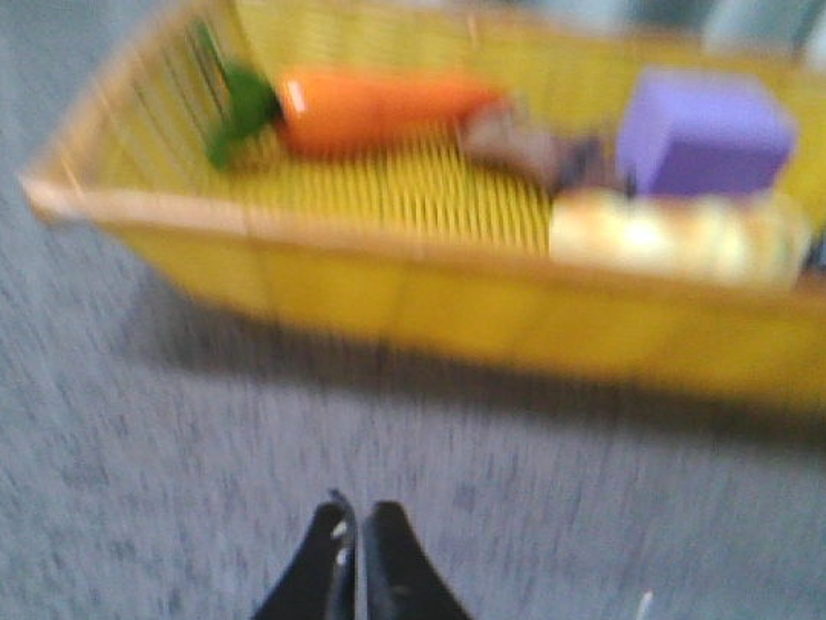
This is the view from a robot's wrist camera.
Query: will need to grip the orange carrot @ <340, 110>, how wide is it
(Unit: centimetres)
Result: 3.5
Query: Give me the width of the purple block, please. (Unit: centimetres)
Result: 8.0
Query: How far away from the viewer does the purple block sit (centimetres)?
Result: 33.4
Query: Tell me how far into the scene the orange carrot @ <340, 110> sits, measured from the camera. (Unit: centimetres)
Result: 36.6
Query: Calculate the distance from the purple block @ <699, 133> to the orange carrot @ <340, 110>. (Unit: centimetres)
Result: 16.4
